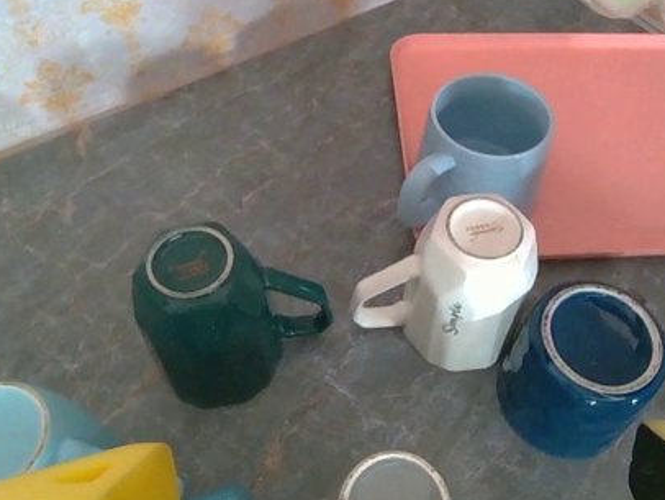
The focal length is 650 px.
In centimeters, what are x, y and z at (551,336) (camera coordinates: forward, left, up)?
(36.3, -12.6, -5.0)

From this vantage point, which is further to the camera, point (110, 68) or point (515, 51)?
point (515, 51)

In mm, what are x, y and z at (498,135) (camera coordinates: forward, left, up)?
(504, -134, 92)

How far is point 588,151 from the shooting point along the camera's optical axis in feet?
1.815

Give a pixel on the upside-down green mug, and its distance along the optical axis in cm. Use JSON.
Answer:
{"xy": [205, 305], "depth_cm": 35.2}

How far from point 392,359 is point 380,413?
0.040m

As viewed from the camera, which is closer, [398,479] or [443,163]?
[398,479]

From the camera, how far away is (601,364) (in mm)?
355

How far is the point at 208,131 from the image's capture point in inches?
22.63

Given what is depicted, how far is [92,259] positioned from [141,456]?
44.1 centimetres

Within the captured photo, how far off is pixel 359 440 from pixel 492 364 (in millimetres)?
105

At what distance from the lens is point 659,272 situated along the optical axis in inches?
19.08

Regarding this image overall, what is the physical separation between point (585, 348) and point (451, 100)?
8.60 inches

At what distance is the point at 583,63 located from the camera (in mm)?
619

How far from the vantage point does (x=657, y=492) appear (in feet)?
0.271

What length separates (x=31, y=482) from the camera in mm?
82

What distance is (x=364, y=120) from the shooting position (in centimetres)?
58.1

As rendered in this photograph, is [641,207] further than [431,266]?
Yes
